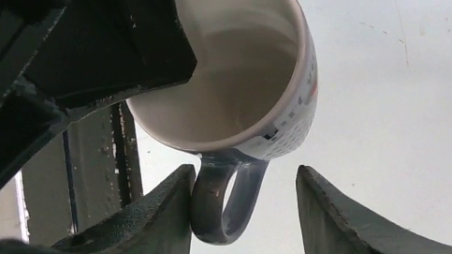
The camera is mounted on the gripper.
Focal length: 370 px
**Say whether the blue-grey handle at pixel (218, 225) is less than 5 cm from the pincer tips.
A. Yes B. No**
A

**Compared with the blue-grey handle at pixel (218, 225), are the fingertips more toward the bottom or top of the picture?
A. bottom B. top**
B

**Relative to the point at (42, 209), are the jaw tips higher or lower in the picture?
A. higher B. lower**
A

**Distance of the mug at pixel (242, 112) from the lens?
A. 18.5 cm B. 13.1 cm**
A

